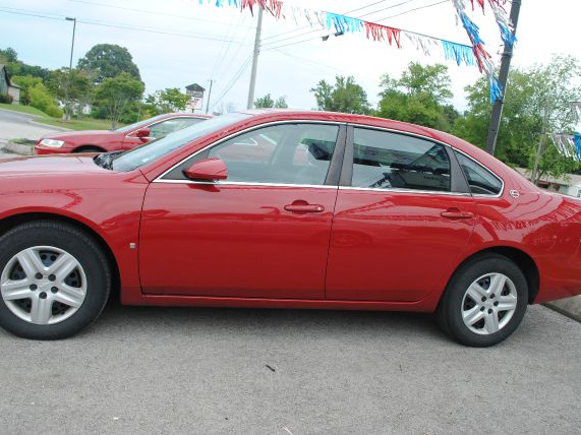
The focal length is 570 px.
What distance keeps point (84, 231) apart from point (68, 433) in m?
1.39

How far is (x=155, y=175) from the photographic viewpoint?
3762 millimetres

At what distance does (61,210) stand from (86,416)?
1.32m

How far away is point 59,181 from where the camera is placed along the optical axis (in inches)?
143

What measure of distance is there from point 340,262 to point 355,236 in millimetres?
213

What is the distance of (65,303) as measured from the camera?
361 centimetres

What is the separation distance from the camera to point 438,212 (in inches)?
162

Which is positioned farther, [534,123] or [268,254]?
[534,123]

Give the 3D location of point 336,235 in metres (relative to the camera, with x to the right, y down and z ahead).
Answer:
(0.32, 0.12, 3.91)

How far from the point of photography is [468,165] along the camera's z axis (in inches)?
172

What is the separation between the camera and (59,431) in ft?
8.74

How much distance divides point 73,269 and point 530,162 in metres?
63.4

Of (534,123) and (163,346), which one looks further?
(534,123)

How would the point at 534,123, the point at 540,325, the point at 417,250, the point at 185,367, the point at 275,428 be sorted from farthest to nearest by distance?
1. the point at 534,123
2. the point at 540,325
3. the point at 417,250
4. the point at 185,367
5. the point at 275,428

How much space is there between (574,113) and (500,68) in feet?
5.87

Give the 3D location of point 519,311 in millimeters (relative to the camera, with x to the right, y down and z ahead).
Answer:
(1771, 728, 4380)

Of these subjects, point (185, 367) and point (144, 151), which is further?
point (144, 151)

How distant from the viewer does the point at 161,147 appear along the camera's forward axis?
4201mm

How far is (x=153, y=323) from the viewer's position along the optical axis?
13.5ft

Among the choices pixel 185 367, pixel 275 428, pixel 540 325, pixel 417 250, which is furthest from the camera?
pixel 540 325

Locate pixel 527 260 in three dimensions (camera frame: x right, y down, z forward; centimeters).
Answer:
(186, 34, 444)

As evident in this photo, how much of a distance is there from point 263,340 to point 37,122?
34.1 metres

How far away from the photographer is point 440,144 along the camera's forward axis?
14.3 feet
